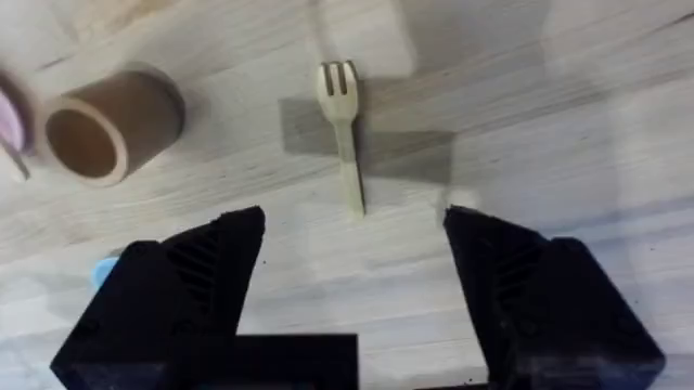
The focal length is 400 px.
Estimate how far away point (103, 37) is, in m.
0.257
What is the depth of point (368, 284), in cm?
32.7
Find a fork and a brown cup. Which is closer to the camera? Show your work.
Fork: pixel (338, 93), depth: about 24.7 cm
Brown cup: pixel (112, 122), depth: about 22.3 cm
Comparison: 22.3 < 24.7
Closer: brown cup
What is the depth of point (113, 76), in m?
0.257
